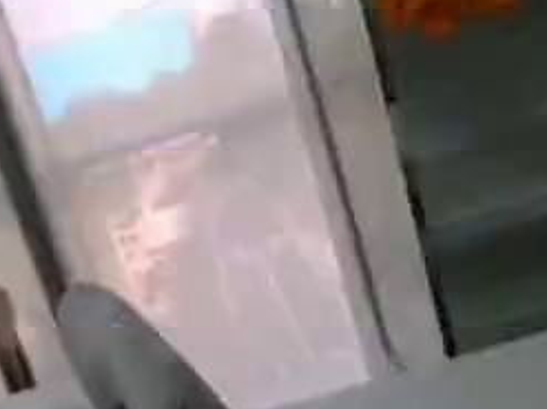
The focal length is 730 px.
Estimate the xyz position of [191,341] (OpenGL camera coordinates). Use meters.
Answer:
(-0.207, -0.346, -1.832)

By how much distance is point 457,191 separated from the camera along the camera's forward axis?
4.378 feet

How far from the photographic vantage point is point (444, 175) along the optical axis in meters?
1.43

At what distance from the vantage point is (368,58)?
107.5 cm

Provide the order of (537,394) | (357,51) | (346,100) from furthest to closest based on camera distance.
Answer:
(346,100), (357,51), (537,394)

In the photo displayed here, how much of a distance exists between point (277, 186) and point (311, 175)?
3.12 inches

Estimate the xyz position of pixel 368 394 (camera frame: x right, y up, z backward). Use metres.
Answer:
(0.077, -0.162, -0.642)

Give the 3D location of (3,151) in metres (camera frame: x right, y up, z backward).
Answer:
(-0.647, 0.132, -1.685)

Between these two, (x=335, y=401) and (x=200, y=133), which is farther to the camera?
(x=200, y=133)

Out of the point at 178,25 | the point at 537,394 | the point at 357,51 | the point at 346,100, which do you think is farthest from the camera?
the point at 178,25

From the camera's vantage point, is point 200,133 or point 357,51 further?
point 200,133

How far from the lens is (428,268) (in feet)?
3.63

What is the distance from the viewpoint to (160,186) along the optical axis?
68.84 inches

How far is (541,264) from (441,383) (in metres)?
1.07

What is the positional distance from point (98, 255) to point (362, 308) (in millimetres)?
645

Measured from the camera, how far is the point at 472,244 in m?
1.59

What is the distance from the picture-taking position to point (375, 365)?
72.83 inches

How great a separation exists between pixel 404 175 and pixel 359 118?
21.6 centimetres

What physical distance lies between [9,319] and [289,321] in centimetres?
73.1

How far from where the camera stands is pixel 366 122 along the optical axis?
48.13 inches

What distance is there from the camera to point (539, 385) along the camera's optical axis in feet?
1.96

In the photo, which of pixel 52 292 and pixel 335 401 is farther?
pixel 52 292

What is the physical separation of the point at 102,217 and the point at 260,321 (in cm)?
46.5
